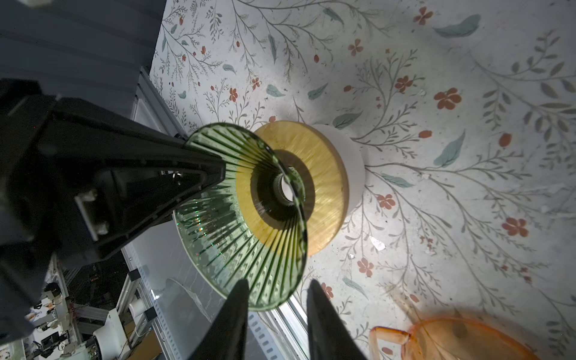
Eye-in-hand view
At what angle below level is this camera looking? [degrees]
56

